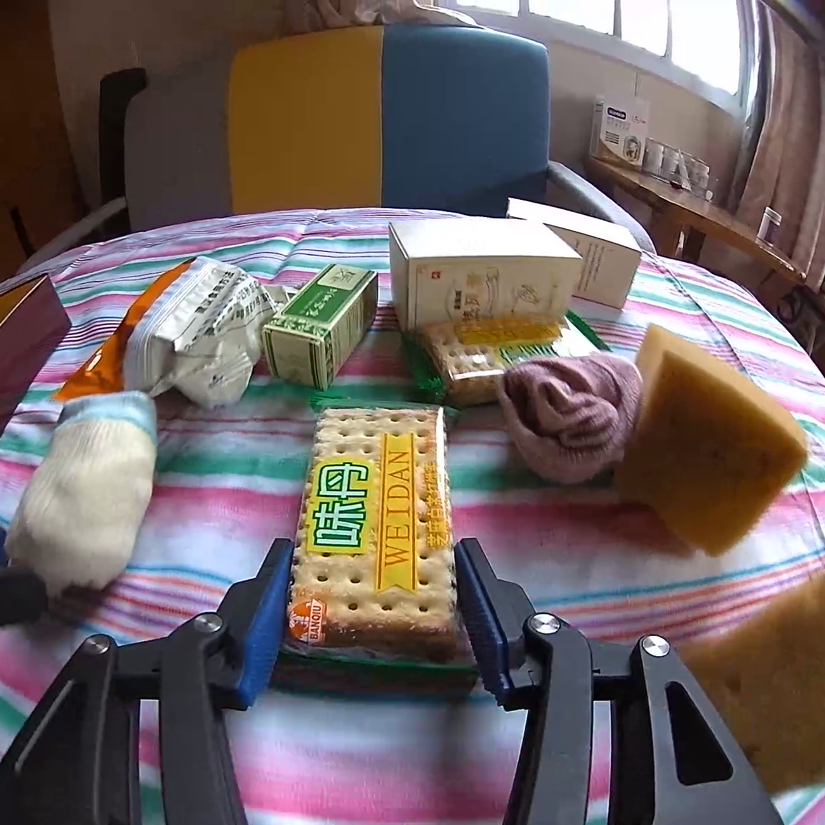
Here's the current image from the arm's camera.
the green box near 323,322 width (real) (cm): 4
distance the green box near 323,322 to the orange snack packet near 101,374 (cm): 10
